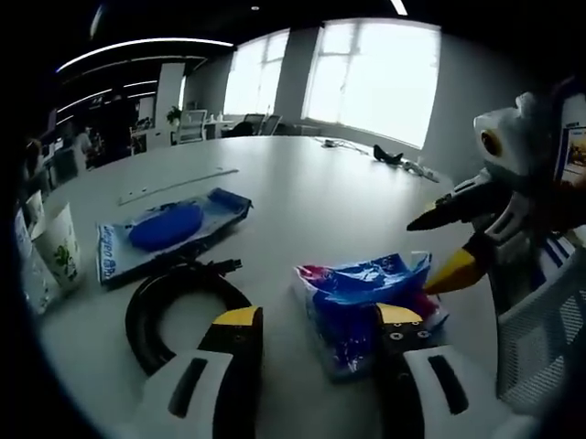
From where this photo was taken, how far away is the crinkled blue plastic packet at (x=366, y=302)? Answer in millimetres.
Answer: Maybe 124 millimetres.
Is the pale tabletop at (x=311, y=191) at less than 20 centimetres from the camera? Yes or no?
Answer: no
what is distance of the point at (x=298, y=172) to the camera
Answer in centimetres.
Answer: Somewhere near 48.3 centimetres.
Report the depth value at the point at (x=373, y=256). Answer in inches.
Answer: 9.1 inches, roughly.
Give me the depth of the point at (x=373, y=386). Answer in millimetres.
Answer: Somewhere near 95 millimetres.
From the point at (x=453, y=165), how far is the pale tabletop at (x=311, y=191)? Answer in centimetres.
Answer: I'd say 193.2 centimetres.
